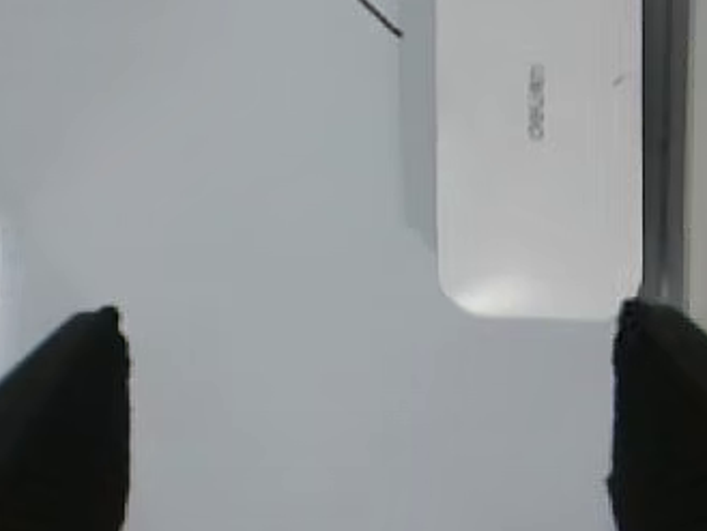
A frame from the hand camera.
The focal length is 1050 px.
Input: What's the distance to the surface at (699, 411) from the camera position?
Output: 9.5cm
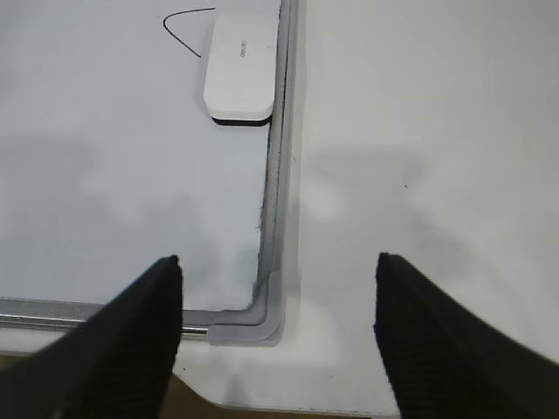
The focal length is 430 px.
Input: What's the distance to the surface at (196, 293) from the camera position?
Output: 30.1cm
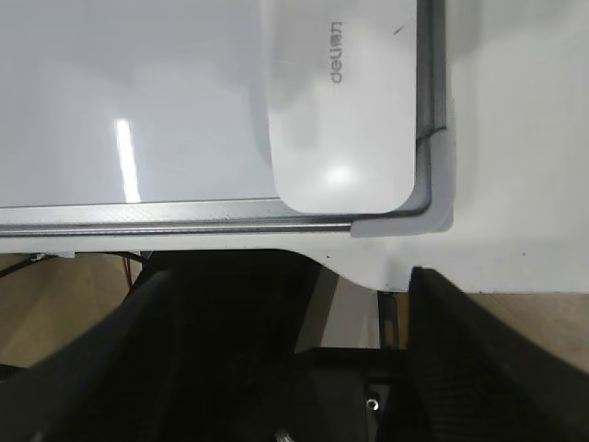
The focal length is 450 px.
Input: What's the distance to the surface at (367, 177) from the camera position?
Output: 19.1cm
